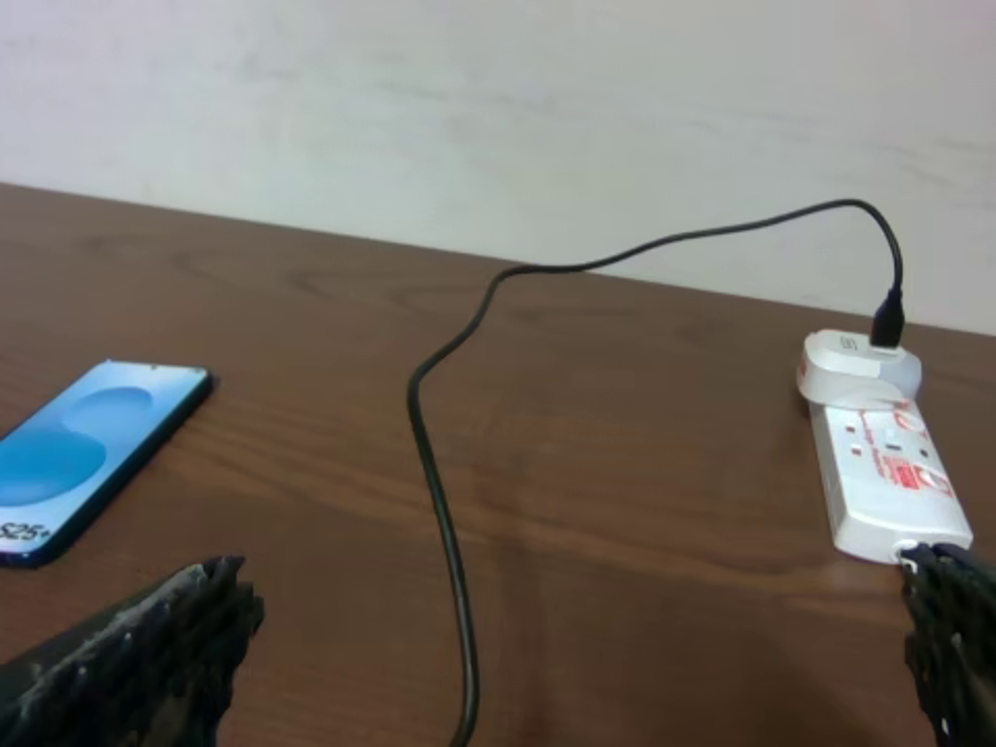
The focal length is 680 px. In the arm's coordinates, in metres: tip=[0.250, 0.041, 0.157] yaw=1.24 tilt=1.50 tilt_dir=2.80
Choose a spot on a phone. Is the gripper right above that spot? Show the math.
Phone: at (13, 509)
Where the gripper would land: below the picture
Gap right in the picture ≈ -0.248 m
Gap up in the picture ≈ 0.173 m
Picture right, in the arm's axes = (cos(yaw), sin(yaw)) = (cos(1.24), sin(1.24)) = (0.325, 0.946)
Picture up, in the arm's axes = (-sin(yaw), cos(yaw)) = (-0.946, 0.325)
Move = gap right × picture right + gap up × picture up = -0.248 × (0.325, 0.946) + 0.173 × (-0.946, 0.325) = (-0.244, -0.178) m
Target = tip + move = (0.250, 0.041) + (-0.244, -0.178) = (0.006, -0.137) m
Distance to move = √((-0.244)² + (-0.178)²) = 0.302 m
Lined up (within 0.02 m)? 0.302 ≥ 0.02, so no
